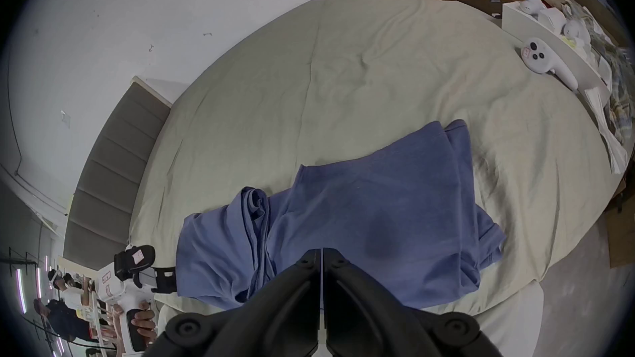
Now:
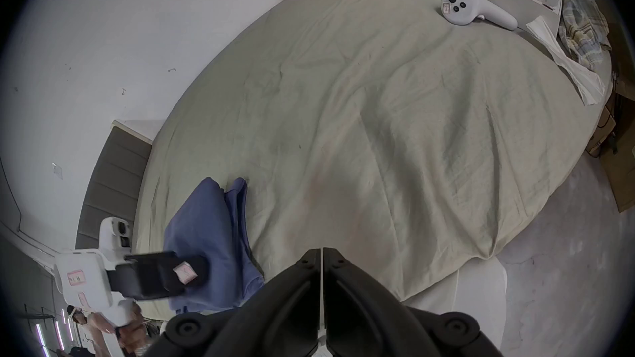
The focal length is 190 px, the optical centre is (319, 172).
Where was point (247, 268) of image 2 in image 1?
hidden
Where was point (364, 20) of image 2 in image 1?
[451, 36]
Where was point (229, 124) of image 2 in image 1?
[290, 104]
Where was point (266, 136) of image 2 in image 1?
[352, 129]
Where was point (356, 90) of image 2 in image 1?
[458, 110]
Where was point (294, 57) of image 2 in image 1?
[375, 51]
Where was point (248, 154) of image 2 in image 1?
[325, 145]
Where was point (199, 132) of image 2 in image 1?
[243, 104]
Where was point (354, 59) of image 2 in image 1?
[450, 75]
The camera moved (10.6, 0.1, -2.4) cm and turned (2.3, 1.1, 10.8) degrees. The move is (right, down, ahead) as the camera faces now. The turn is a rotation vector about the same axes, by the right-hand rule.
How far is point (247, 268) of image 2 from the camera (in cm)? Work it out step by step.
Match in image 1: hidden, so can't triangulate
Estimated depth ~ 19.5 cm
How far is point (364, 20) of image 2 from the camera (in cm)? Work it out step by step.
Match in image 1: (451, 36)
Lens distortion: too large to triangulate
Estimated depth ~ 27.8 cm
